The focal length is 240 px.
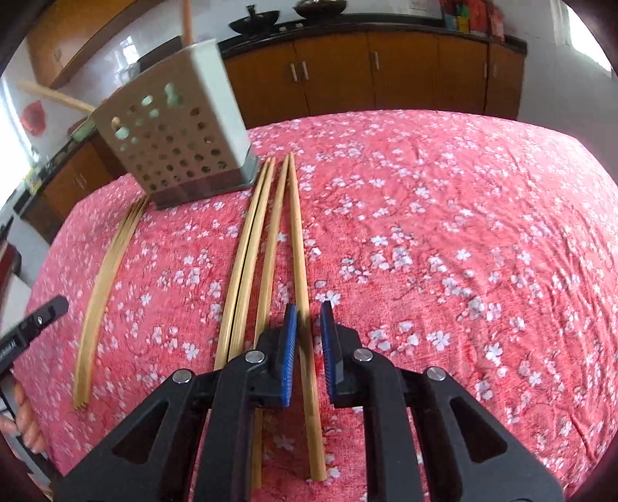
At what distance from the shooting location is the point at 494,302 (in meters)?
0.110

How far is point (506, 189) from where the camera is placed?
0.161m

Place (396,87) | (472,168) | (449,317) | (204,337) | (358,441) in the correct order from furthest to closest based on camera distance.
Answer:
(396,87)
(472,168)
(204,337)
(449,317)
(358,441)

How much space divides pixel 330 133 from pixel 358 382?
0.264 m

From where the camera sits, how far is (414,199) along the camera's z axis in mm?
172

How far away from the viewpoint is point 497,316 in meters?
0.104

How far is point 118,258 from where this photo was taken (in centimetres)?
19.9

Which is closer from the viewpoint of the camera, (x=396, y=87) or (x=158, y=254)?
(x=158, y=254)

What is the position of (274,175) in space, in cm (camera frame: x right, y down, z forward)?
(-3.3, -7.4, 22.3)

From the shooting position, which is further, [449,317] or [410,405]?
[449,317]

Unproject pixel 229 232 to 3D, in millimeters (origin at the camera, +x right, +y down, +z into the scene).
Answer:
(-64, -15, 186)

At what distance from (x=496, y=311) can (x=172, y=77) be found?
270 mm

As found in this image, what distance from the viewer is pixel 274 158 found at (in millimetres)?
231

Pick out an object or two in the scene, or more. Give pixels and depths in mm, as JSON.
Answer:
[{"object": "perforated metal holder", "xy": [174, 142], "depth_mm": 171}]

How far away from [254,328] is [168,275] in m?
0.095

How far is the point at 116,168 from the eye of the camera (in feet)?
4.175

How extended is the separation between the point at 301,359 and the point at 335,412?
0.033 metres

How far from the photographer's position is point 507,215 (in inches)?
5.67
